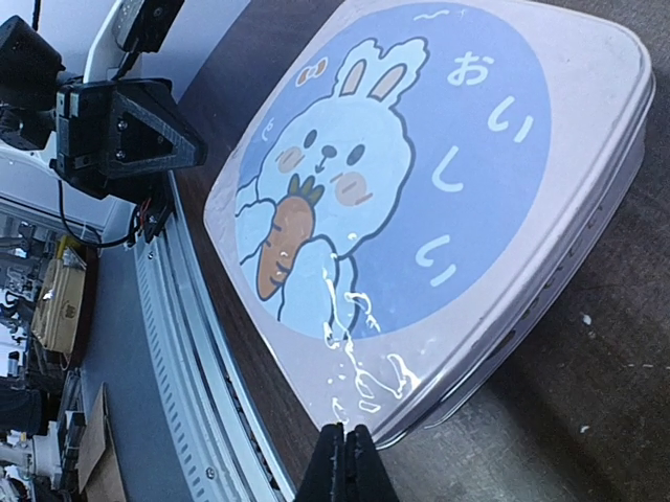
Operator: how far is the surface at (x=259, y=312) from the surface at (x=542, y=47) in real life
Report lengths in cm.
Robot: 15.4 centimetres
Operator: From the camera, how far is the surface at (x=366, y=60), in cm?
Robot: 14.7 centimetres
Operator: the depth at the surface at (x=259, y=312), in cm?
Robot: 15.2 centimetres
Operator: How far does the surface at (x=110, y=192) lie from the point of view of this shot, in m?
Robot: 0.415 metres
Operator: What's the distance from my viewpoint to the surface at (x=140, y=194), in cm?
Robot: 44.3 centimetres
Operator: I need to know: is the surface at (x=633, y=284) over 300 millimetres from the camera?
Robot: no
